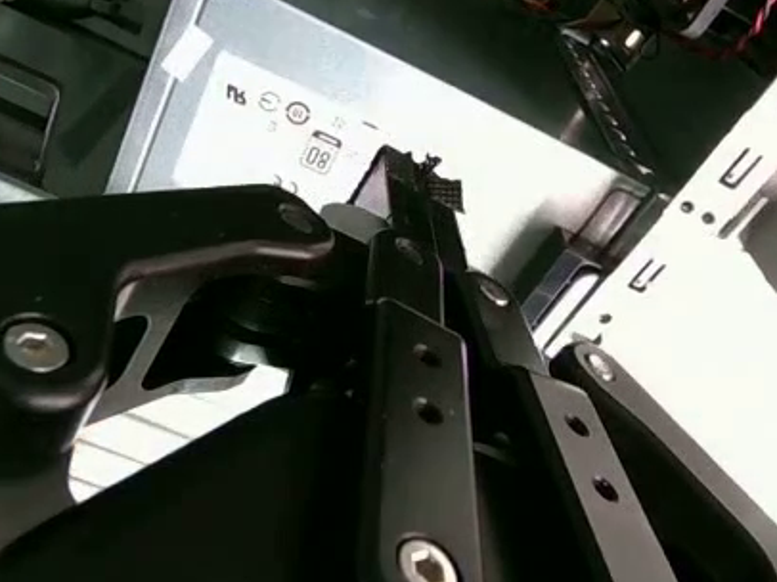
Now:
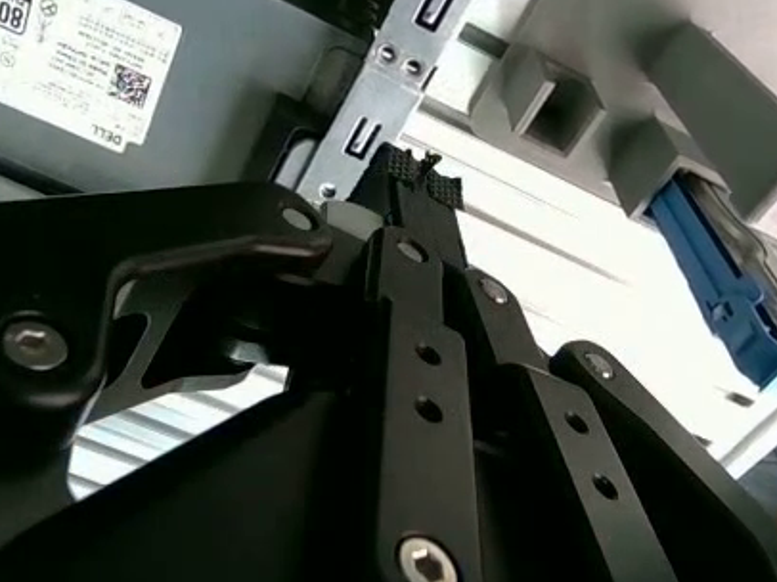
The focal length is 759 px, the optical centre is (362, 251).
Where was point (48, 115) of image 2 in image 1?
hidden
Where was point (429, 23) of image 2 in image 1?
[730, 183]
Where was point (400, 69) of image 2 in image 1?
[696, 220]
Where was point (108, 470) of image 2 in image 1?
hidden
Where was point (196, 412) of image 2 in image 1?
hidden
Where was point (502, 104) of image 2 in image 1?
hidden
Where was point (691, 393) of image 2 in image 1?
out of view
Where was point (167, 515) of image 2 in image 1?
on the gripper
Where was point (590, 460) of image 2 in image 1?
on the gripper
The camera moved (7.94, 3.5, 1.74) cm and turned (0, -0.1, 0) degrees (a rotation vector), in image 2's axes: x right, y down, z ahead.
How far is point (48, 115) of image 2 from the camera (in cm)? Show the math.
Same point in image 1: hidden, so can't triangulate
Depth ≈ 20.9 cm
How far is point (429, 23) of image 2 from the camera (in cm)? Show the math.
Same point in image 1: (730, 183)
Lens distortion: small
Without the rotation = (730, 183) rotated by (0, 0.1, 0) degrees = (732, 183)
Parallax in x = 732 - 429 = 303 px
Pixels from centre = 732 - 362 = 370 px
Depth = (focal length × move right - pixels from centre × move ahead) / parallax = (759 × 7.94 - 370 × 1.74) / 303 = (6026.46 - 643.8) / 303 = 5382.66 / 303 = 17.8 cm
